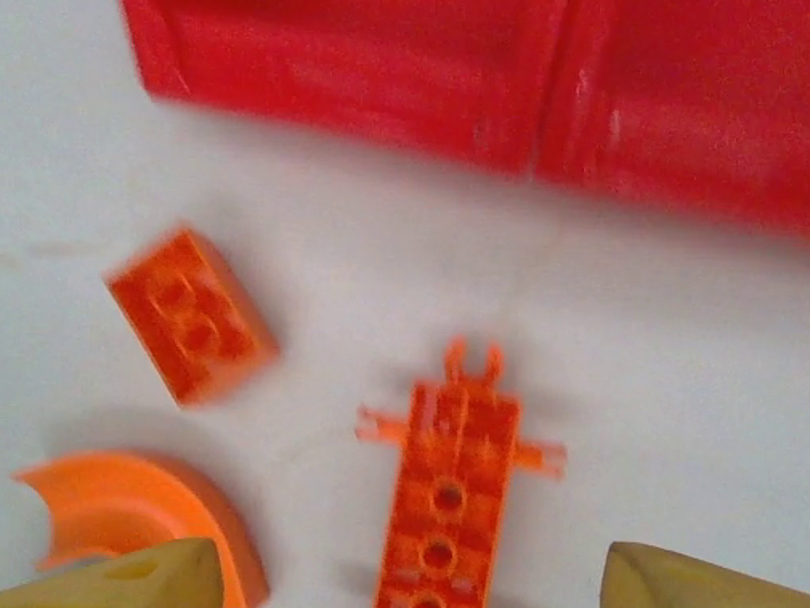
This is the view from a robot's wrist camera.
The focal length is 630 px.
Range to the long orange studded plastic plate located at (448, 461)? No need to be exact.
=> The depth is 0.18 meters.
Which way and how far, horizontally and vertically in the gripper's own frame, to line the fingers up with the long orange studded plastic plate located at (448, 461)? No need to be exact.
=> The alignment correction needed for the long orange studded plastic plate located at (448, 461) in the gripper frame is 0.01 meters to the right and 0.04 meters down.
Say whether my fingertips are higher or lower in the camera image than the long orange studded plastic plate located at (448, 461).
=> The fingertips are lower in the camera image.
